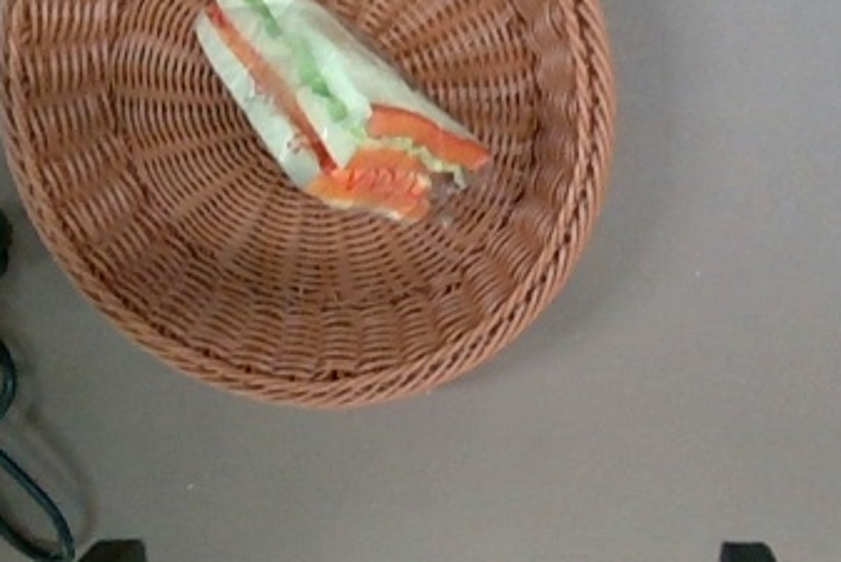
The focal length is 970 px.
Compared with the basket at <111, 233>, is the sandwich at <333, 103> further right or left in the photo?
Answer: Right
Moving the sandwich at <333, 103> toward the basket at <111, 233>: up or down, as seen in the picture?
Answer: Down
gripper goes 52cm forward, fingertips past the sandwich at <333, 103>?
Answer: Yes
